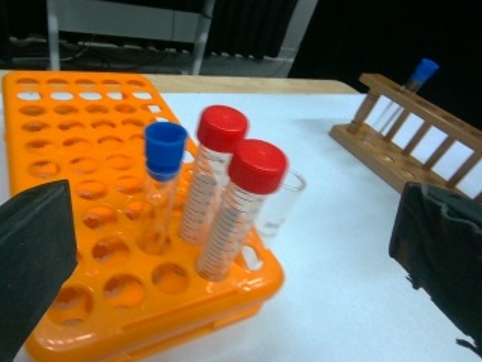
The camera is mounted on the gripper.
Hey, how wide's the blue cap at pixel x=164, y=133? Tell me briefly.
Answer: roughly 14 mm
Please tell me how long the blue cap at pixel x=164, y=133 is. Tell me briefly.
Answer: Approximately 23 mm.
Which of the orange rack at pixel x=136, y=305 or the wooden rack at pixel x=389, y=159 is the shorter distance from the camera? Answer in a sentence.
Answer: That's the orange rack.
